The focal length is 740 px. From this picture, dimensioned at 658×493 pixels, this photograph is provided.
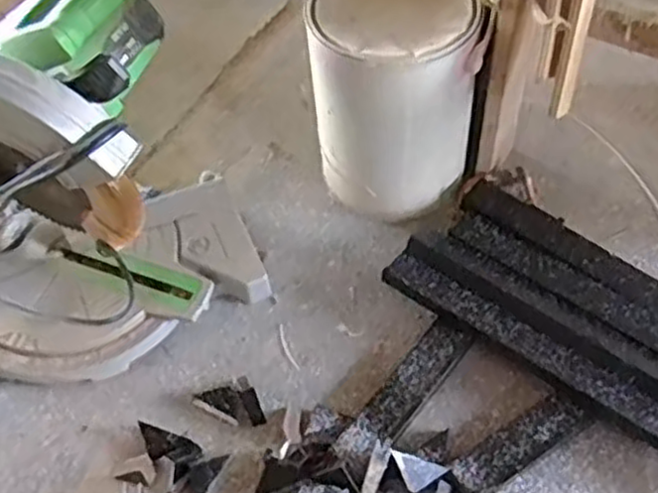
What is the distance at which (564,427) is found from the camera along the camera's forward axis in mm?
681

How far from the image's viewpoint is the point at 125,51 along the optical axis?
2.315ft

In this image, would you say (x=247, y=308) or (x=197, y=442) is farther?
(x=247, y=308)

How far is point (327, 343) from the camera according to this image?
0.772 meters

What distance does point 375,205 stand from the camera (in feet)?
2.768

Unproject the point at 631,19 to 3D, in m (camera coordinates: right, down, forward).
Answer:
(0.360, -0.269, 0.867)

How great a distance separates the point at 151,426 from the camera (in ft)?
2.344

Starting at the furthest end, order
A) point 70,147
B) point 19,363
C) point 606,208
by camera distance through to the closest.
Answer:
point 606,208 → point 19,363 → point 70,147

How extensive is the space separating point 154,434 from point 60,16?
0.377m

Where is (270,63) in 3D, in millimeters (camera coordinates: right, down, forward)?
(-78, -247, 1026)

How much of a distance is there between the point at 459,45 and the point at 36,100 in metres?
0.369

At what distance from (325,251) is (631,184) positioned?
1.239 feet

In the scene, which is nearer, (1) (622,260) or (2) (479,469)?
(2) (479,469)

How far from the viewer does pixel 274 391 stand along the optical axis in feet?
2.435

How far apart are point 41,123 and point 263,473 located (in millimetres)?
358

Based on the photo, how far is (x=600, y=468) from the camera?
0.672 m

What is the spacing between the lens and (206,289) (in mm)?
774

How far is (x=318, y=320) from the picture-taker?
0.789m

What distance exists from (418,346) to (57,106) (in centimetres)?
39.3

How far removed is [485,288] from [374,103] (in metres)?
0.215

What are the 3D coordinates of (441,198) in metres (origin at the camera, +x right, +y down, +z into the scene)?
(0.131, -0.054, 0.850)

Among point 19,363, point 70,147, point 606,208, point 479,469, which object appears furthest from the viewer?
point 606,208

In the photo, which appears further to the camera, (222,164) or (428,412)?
(222,164)
